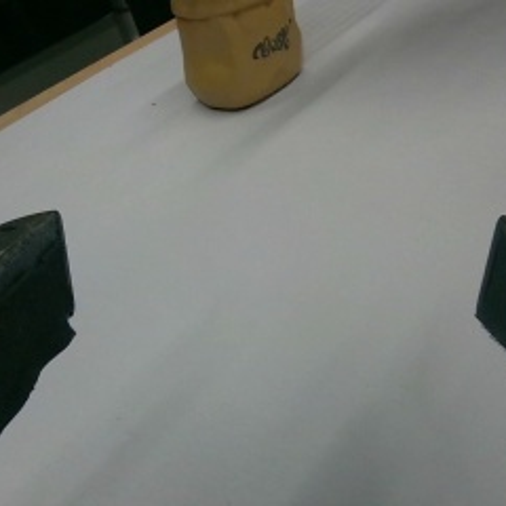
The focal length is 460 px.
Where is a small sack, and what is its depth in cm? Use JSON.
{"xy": [241, 34], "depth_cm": 27.5}
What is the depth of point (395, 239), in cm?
19.0
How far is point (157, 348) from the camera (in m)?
0.18
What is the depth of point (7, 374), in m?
0.08
